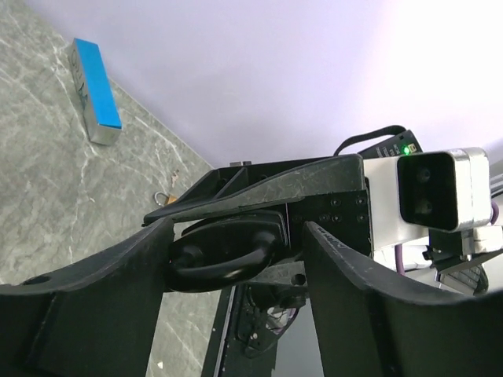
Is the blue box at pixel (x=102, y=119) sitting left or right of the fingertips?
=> left
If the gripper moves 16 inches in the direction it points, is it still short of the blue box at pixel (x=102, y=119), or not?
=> no
